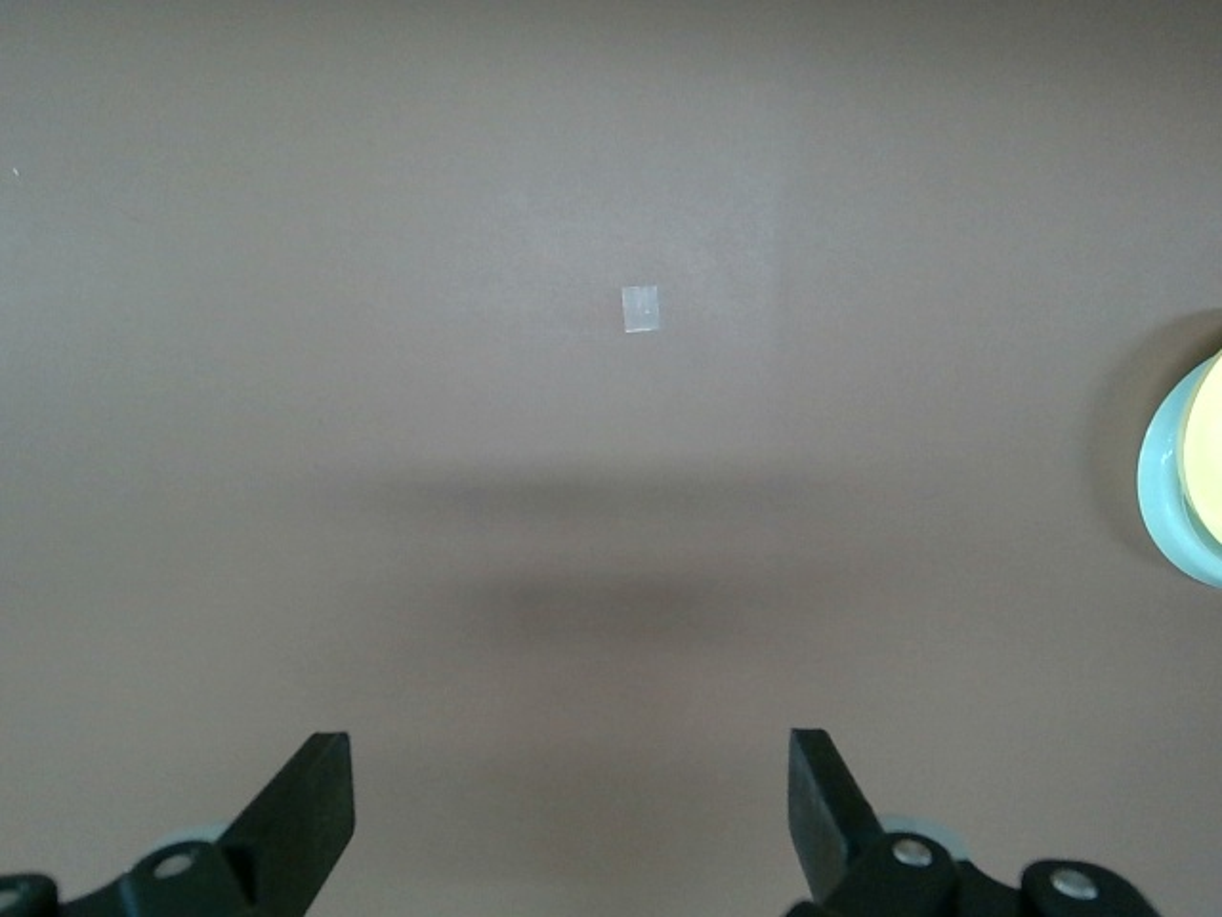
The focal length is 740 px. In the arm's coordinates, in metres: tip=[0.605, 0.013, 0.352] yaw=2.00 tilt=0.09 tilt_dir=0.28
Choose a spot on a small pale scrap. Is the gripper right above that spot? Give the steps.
Small pale scrap: at (642, 316)
Spot straight below the gripper: (609, 465)
Gap right in the image ≈ 0.024 m
Gap up in the image ≈ 0.102 m
Image right, in the arm's axes = (cos(yaw), sin(yaw)) = (cos(2.00), sin(2.00)) = (-0.416, 0.909)
Image up, in the arm's axes = (-sin(yaw), cos(yaw)) = (-0.909, -0.416)
Move = gap right × image right + gap up × image up = 0.024 × (-0.416, 0.909) + 0.102 × (-0.909, -0.416) = (-0.103, -0.021) m
Goal = tip + move = (0.605, 0.013) + (-0.103, -0.021) = (0.502, -0.008) m
Distance to move = √((-0.103)² + (-0.021)²) = 0.105 m
Lined up (within 0.02 m)? 0.105 ≥ 0.02, so no
